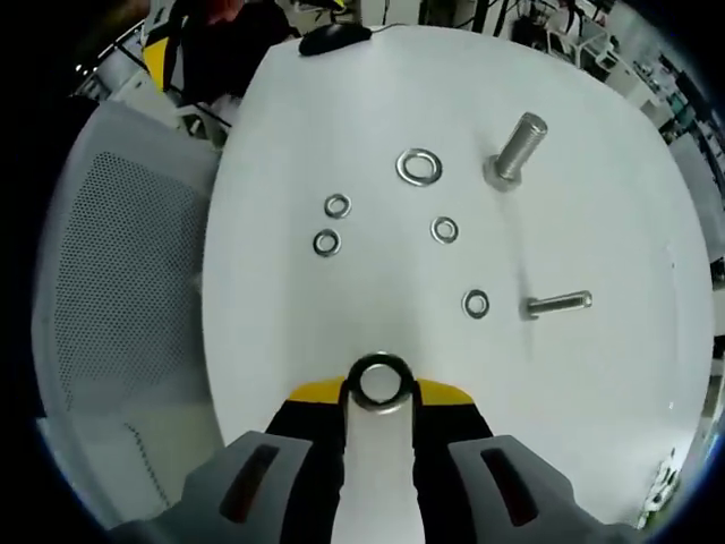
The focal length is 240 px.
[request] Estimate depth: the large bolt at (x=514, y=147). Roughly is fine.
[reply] ~12 cm
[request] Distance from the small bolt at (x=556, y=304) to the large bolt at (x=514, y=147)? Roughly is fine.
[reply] ~10 cm
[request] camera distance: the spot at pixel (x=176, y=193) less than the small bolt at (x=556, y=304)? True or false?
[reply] false
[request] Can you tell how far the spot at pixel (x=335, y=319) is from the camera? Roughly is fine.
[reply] ~15 cm
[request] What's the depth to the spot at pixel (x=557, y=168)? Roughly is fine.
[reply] ~16 cm
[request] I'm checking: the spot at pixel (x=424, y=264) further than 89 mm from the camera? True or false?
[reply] true
